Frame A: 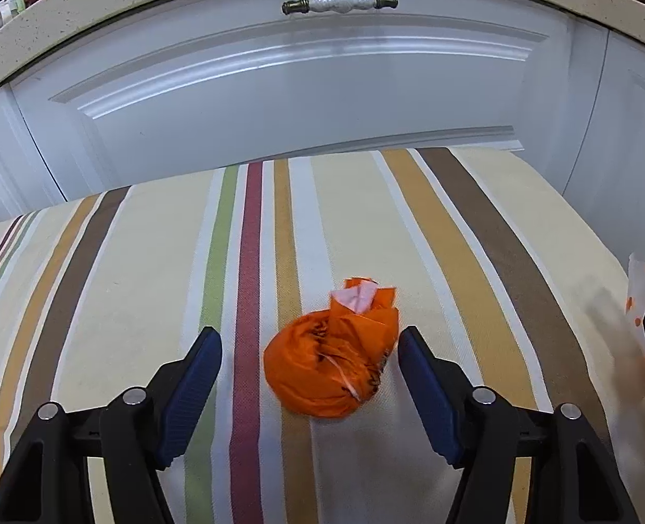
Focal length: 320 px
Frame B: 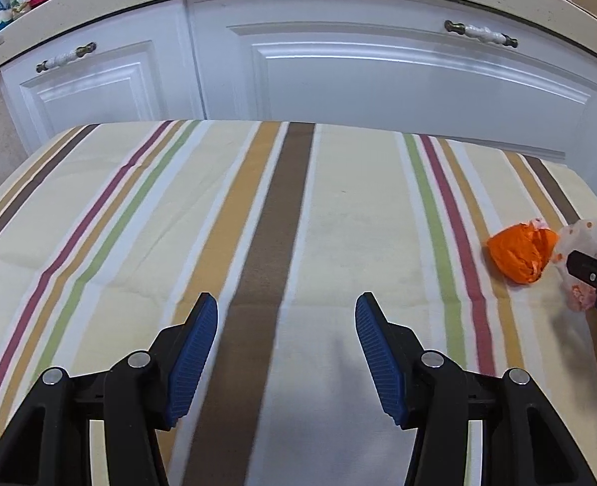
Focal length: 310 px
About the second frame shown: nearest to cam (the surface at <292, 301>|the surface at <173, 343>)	the surface at <173, 343>
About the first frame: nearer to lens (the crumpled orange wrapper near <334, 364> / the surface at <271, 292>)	the crumpled orange wrapper near <334, 364>
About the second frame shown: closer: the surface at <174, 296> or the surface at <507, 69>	the surface at <174, 296>
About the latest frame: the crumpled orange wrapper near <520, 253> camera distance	16cm
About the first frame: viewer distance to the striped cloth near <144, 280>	18cm
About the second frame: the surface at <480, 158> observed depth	28cm
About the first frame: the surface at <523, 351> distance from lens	13cm
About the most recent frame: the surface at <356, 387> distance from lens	14cm
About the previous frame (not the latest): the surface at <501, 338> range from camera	13cm
